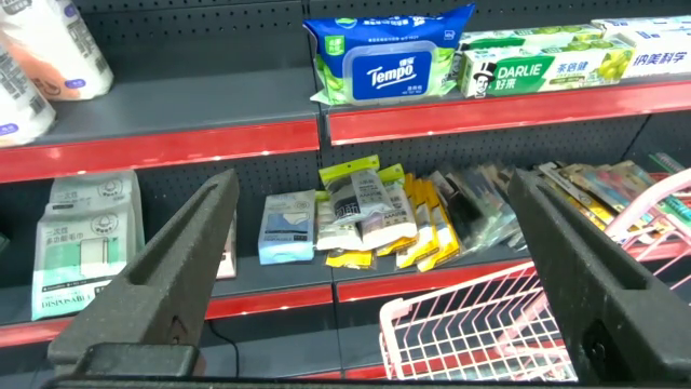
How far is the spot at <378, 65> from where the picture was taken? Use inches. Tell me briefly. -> About 16.3 inches.
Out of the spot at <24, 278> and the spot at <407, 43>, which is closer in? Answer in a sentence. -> The spot at <407, 43> sits closer.
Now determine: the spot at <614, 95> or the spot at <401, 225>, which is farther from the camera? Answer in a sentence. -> The spot at <401, 225> is farther.
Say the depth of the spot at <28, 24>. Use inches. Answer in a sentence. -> It's roughly 16.8 inches from the lens.
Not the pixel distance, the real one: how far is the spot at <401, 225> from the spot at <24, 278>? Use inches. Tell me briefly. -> 32.9 inches
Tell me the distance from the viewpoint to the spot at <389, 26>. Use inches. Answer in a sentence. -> I'd estimate 15.8 inches.
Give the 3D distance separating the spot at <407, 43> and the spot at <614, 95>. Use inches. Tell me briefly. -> Best guess: 12.4 inches.
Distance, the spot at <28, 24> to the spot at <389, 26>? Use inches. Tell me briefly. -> Looks like 16.8 inches.
